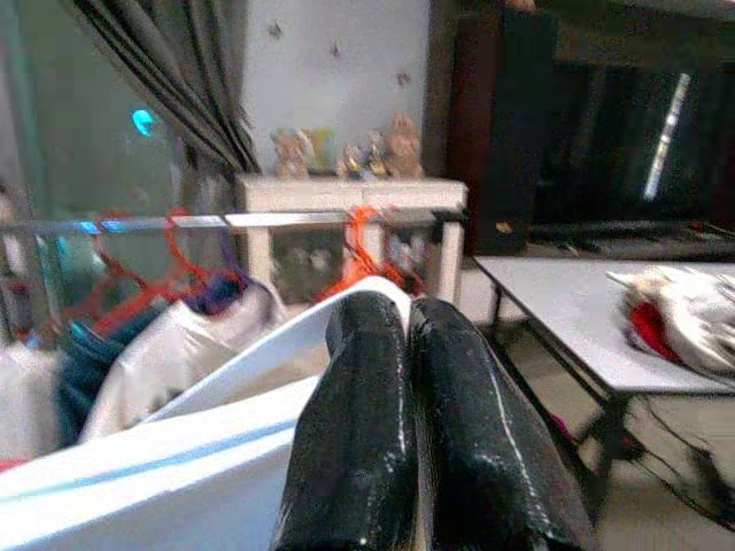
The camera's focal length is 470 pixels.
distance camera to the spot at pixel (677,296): 70.9 centimetres
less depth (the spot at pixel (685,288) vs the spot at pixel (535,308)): The spot at pixel (685,288)
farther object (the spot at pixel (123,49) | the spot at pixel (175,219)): The spot at pixel (123,49)
